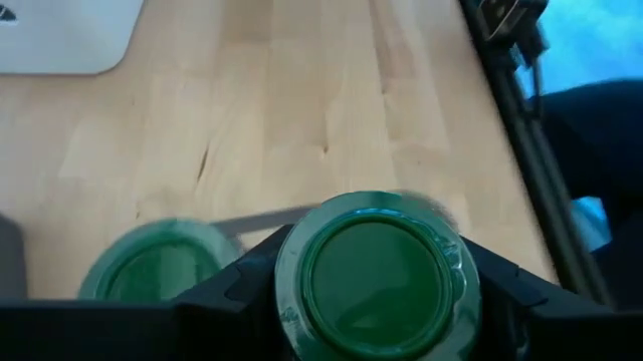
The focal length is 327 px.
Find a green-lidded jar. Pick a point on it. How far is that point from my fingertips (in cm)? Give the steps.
Where the fingertips would meet: pixel (354, 240), depth ≈ 11.0 cm
Green-lidded jar: pixel (377, 272), depth ≈ 7.0 cm
Ahead = object depth - fingertip depth = 7.0 - 11.0 = -4.0 cm
Right of the fingertips ≈ 0.1 cm
Down from the fingertips ≈ 0.0 cm
Straight-line distance = √(ahead² + right² + down²) = √((-4.0)² + 0.1² + 0.0²) = 4.0 cm
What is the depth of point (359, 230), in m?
0.075
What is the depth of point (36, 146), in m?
0.231
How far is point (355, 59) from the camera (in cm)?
28.5
